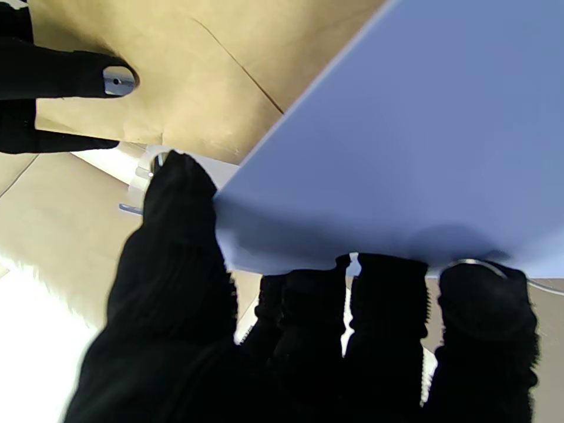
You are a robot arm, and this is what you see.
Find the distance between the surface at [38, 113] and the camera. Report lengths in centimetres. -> 18.3 centimetres
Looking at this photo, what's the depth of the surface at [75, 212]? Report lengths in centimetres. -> 54.7 centimetres
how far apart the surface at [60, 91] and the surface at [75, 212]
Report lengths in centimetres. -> 46.3 centimetres
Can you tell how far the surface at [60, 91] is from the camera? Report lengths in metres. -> 0.153 metres
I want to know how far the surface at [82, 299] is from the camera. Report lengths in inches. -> 18.4 inches
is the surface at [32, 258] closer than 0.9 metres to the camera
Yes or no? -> yes
